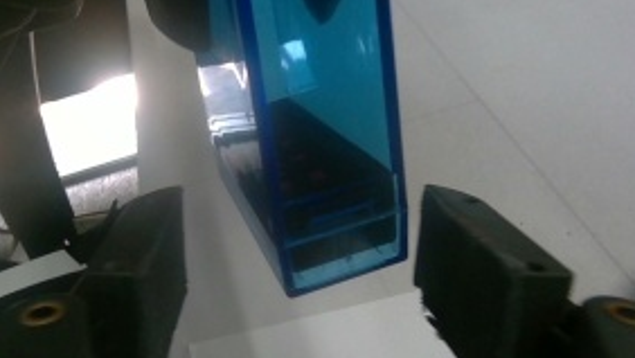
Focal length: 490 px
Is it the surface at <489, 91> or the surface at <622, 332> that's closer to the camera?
the surface at <622, 332>
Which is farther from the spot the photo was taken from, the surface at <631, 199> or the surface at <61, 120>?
the surface at <61, 120>
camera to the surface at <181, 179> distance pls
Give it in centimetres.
27.0 cm
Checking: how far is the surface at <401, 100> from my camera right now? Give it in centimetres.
29.3 cm
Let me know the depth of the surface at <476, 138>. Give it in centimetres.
26.7 cm
